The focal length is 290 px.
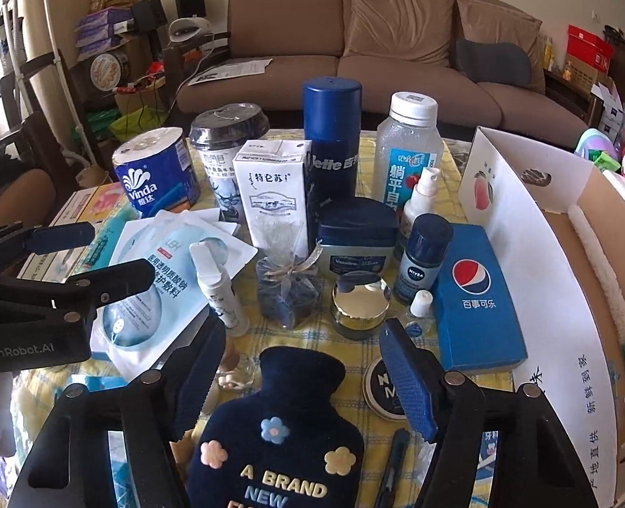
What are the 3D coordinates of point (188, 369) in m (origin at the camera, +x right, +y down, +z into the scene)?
(-0.039, 0.037, 0.079)

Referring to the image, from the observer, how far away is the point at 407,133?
21.0cm

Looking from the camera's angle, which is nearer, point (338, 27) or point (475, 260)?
point (475, 260)

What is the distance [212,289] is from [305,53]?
1.433 metres

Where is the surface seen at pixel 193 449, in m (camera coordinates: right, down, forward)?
(-0.086, 0.146, 0.160)

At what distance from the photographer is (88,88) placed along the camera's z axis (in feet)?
3.500

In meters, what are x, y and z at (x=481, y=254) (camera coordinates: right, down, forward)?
(0.175, 0.002, 0.257)

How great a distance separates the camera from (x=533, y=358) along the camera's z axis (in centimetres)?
17.1

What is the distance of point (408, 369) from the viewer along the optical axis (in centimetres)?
8.7

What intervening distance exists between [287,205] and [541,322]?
0.231 m

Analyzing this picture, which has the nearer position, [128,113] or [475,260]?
[475,260]

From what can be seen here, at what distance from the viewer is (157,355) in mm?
192

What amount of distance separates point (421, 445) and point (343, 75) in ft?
3.489

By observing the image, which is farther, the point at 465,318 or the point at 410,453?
the point at 465,318

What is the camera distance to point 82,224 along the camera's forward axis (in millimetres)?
159

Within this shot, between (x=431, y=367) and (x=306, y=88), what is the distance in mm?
204

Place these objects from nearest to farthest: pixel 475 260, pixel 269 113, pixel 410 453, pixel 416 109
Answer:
pixel 410 453 → pixel 416 109 → pixel 475 260 → pixel 269 113

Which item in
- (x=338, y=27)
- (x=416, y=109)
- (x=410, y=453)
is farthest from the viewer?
(x=338, y=27)

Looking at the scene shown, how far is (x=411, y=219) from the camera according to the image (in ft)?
0.782

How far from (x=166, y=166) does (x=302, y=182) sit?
0.197 metres

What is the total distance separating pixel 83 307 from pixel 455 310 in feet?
0.827

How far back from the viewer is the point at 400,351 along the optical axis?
0.316ft

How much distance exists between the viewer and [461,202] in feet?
1.136
